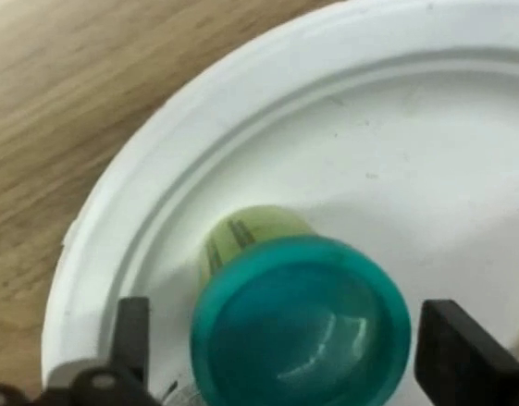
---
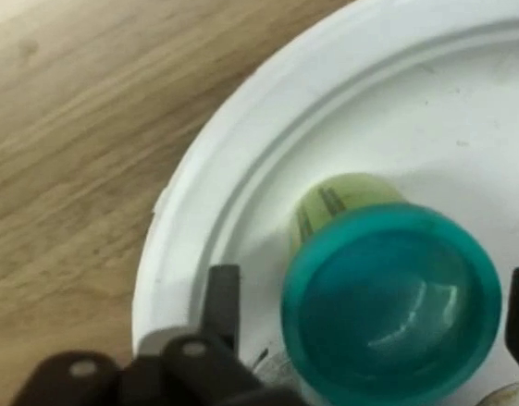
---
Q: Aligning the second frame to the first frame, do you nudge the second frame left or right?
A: Left.
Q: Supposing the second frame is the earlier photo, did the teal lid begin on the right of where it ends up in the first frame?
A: Yes.
